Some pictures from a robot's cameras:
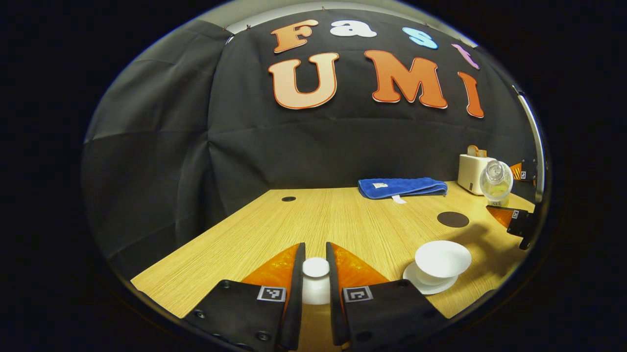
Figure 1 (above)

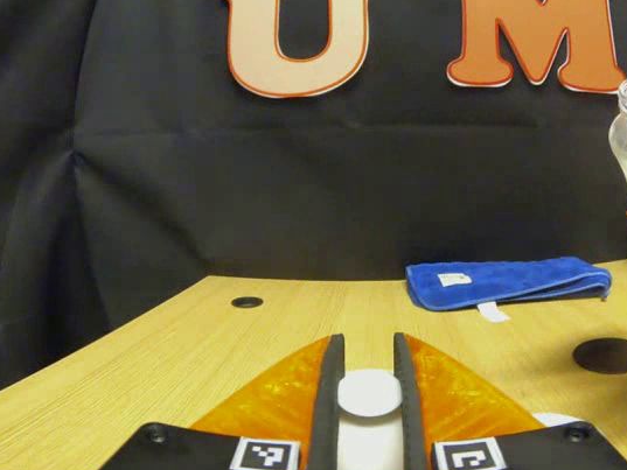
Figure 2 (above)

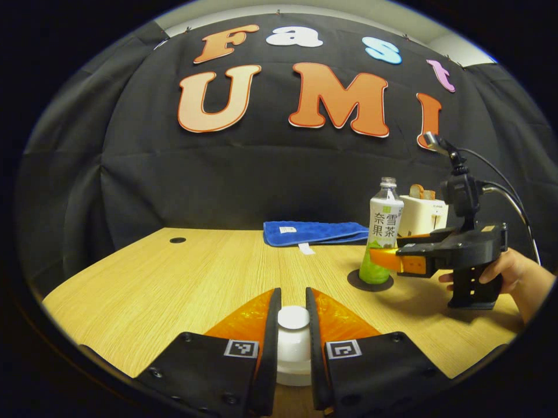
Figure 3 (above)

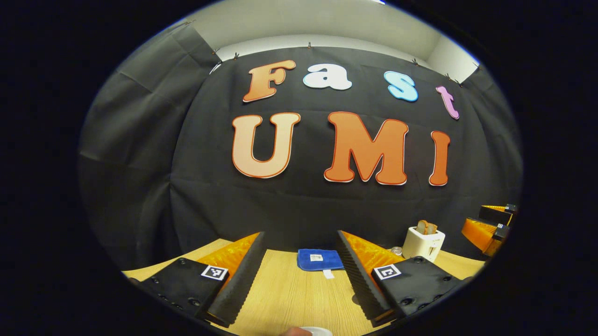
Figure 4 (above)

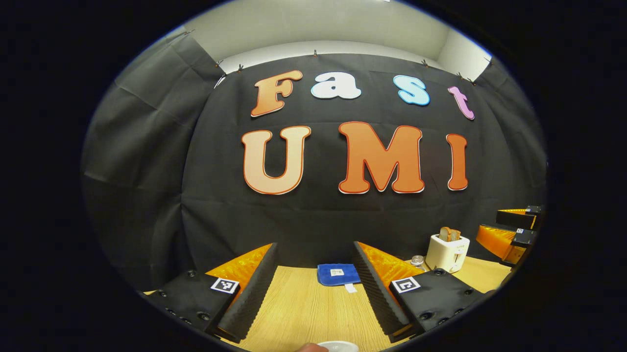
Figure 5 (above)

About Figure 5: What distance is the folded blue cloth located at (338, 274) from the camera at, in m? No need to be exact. It's 0.49m away.
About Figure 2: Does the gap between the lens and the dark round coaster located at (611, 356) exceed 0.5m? No
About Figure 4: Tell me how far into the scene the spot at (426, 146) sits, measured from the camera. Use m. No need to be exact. It's 0.46m away.
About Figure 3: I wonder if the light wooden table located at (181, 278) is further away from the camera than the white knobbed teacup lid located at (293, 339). Yes
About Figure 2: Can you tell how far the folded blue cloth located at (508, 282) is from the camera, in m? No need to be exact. The folded blue cloth located at (508, 282) sits about 0.54m away.
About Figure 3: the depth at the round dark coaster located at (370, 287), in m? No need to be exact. Somewhere near 0.28m.
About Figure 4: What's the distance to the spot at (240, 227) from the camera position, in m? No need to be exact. 0.58m.
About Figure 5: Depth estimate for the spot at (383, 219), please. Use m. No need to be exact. Looks like 0.54m.
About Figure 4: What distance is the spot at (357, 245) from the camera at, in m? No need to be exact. I'd estimate 0.11m.
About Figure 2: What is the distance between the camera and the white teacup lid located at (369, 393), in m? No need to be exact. Looks like 0.11m.
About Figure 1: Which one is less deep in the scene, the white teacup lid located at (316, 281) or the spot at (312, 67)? It's the white teacup lid located at (316, 281).
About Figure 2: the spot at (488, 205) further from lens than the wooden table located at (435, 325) Yes
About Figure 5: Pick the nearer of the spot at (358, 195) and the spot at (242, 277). That's the spot at (242, 277).
